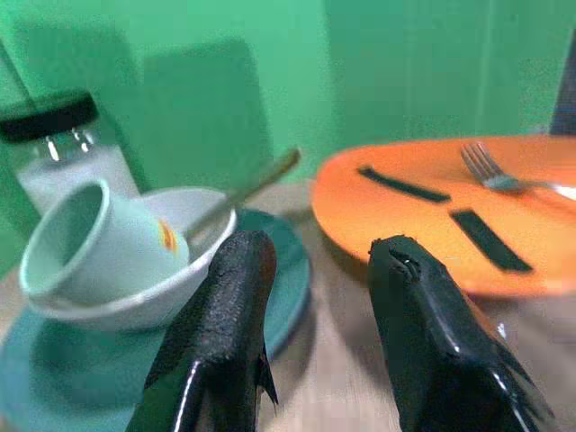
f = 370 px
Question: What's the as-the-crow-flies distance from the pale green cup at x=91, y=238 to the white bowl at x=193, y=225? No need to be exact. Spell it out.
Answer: Nine centimetres

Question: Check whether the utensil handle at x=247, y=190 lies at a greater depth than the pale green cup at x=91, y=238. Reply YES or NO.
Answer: YES

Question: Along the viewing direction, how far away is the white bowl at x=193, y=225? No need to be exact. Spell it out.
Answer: Twenty-eight centimetres

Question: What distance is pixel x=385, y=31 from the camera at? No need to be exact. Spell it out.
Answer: Thirty-six centimetres

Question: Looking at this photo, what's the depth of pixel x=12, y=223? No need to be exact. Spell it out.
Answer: Thirty-seven centimetres

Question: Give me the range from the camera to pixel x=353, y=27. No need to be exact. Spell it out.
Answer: Thirty-six centimetres

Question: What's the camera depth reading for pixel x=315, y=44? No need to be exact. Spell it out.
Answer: Thirty-seven centimetres

